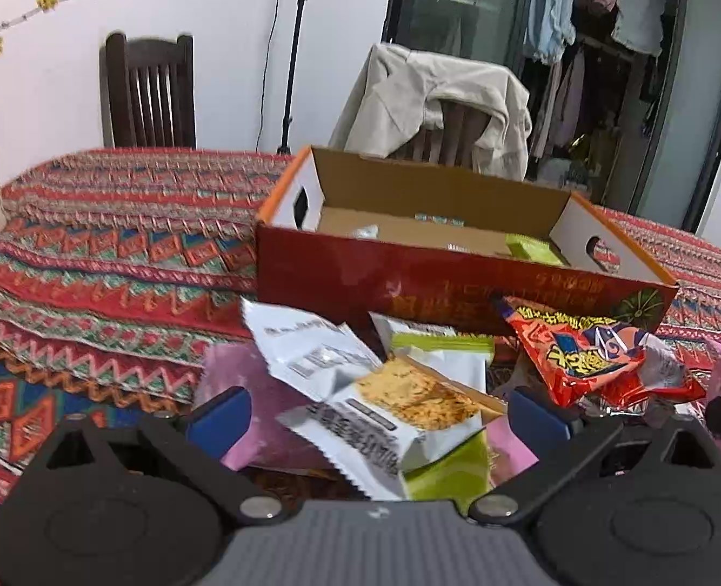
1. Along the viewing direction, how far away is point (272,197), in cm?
Approximately 27.3 cm
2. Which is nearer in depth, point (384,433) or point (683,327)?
Point (384,433)
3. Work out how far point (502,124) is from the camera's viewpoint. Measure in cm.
Approximately 106.0 cm
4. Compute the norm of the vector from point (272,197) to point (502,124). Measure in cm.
Approximately 101.4 cm
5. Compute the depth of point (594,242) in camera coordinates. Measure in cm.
Approximately 38.7 cm
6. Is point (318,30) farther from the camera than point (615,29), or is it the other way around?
Point (615,29)
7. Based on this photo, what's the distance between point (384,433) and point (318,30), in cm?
Approximately 182.2 cm
